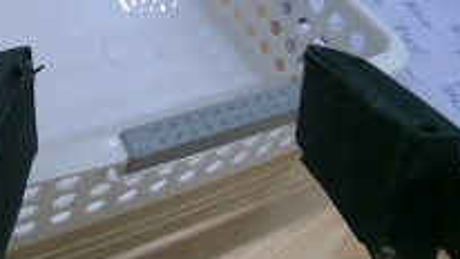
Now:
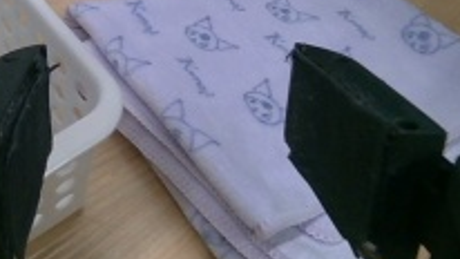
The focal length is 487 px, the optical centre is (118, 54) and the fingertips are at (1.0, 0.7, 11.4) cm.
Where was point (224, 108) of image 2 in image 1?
[431, 93]
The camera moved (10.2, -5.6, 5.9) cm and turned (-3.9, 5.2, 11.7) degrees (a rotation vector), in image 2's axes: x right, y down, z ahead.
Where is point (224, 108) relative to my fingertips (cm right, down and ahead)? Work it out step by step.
In image 1: (431, 93)
Lens distortion: small
With the camera's turn undone = (431, 93) rotated by (3.9, -5.2, -11.7) degrees = (370, 2)
Parallax in x = 370 - 224 = 146 px
Pixels from centre = 370 - 118 = 252 px
Depth = (focal length * move right - pixels from centre * move ahead) / parallax = (487 * 10.2 - 252 * 5.9) / 146 = (4967.4 - 1486.8) / 146 = 3480.6 / 146 = 23.8 cm
Right of the camera = (x - centre x) * depth / focal length = (224 - 118) * 23.8 / 487 = 5.2 cm
Down from the camera = (y - centre y) * depth / focal length = (108 - 54) * 23.8 / 487 = 2.6 cm
From the fingertips = (right, down, depth) - fingertips = (5.2, 2.6, 23.8) - (1.0, 0.7, 11.4) = (4.2, 1.9, 12.4) cm
Between the fingers? no
